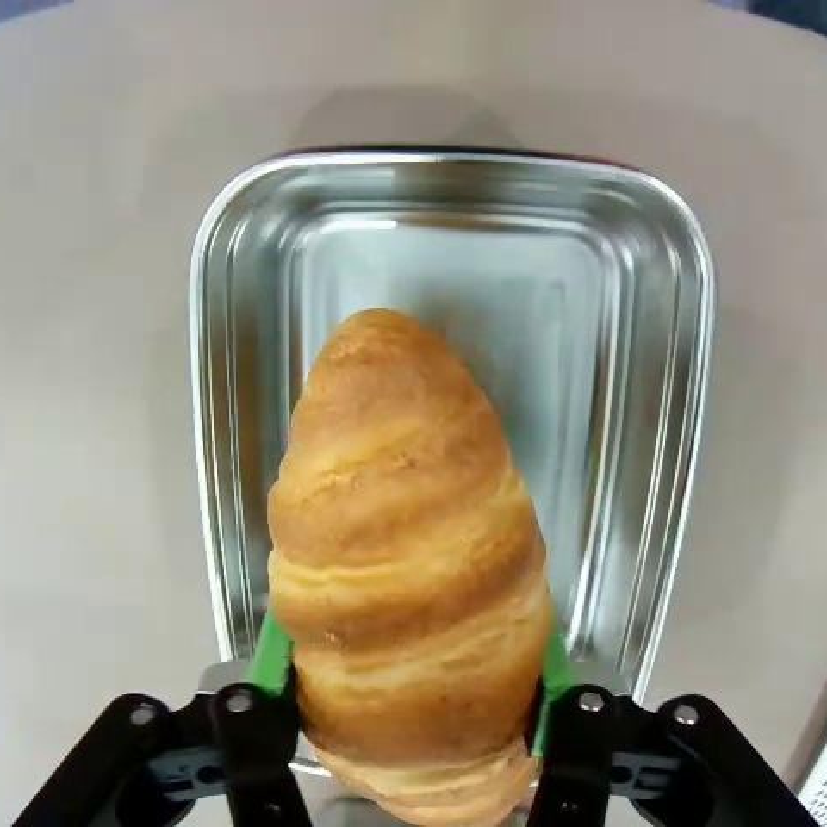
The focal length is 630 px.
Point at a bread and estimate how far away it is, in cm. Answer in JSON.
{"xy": [409, 593], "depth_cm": 10.0}
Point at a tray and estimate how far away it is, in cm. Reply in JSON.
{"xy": [562, 271], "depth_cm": 18.4}
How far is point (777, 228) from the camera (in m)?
0.178
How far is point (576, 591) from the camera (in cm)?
21.6
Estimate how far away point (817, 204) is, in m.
0.173
